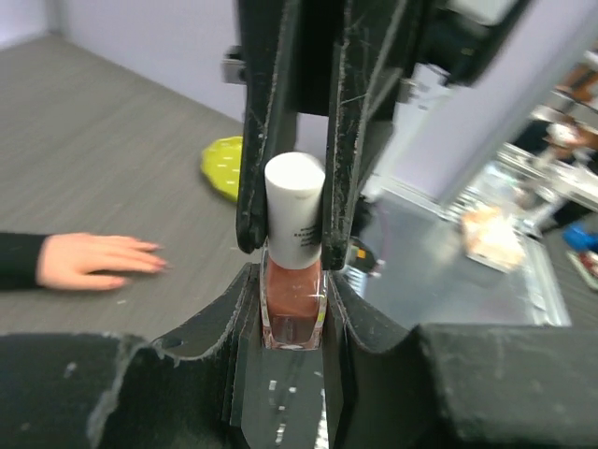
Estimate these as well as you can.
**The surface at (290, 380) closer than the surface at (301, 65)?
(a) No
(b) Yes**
(a)

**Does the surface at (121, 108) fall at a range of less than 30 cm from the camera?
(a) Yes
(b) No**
(b)

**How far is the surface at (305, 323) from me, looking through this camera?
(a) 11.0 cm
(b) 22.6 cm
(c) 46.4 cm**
(a)

